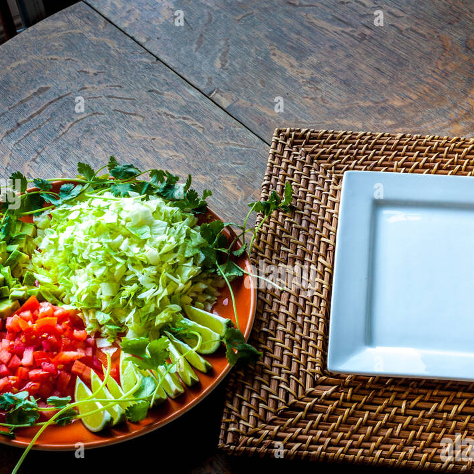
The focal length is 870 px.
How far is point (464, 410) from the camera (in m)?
0.695
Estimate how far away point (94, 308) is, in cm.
72.9
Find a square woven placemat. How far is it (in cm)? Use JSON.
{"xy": [465, 408], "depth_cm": 69.6}
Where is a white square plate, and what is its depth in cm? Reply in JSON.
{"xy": [473, 282], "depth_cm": 75.4}
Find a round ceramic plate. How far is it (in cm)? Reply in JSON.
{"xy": [130, 428], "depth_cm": 67.3}
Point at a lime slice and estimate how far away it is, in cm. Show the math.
Location: (90, 406)
Edge pixels: (76, 380), (101, 430)
Apparent size = sqrt((101 - 76)^2 + (430 - 380)^2) = 56 px
Real size ≈ 4.3 cm
Distance from the camera = focal length * real size / apparent size = 870 * 4.3 / 56 = 66.8 cm
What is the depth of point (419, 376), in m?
0.697
